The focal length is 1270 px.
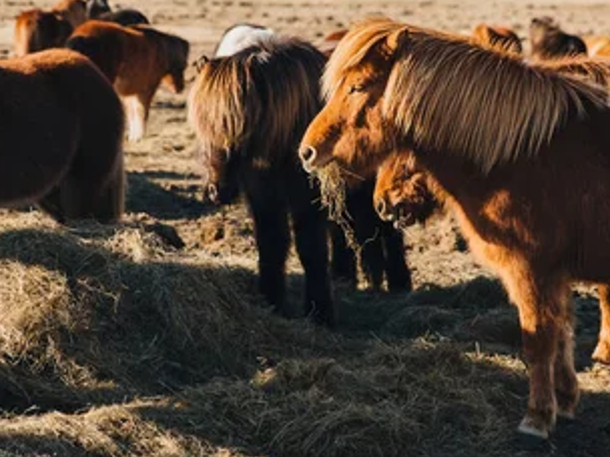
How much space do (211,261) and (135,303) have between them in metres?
1.00

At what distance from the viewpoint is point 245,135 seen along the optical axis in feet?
23.9

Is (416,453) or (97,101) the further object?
(97,101)

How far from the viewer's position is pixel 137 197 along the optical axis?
38.4 ft

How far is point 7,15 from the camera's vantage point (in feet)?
114

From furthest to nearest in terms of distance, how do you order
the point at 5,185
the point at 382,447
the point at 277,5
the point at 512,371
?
the point at 277,5 → the point at 5,185 → the point at 512,371 → the point at 382,447

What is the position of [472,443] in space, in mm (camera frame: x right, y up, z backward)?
(766, -985, -5800)

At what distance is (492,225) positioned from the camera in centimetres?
583

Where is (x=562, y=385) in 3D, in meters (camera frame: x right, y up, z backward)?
(1.28, -0.78, -6.27)

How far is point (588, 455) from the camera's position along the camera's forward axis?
5756 millimetres

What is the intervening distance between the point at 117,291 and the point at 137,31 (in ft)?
33.1

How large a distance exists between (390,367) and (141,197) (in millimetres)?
5623

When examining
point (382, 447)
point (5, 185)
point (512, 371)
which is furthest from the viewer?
point (5, 185)

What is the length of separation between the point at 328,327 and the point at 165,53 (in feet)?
31.4

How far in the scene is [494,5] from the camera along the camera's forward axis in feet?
137

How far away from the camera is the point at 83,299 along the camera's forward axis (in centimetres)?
662

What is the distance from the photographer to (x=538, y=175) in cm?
580

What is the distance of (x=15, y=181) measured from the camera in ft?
26.1

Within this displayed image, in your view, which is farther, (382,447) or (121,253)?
(121,253)

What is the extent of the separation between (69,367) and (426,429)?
178 centimetres

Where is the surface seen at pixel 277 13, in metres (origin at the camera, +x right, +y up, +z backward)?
(-0.80, 6.35, -37.18)

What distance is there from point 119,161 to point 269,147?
173cm

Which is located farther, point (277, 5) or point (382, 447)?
point (277, 5)
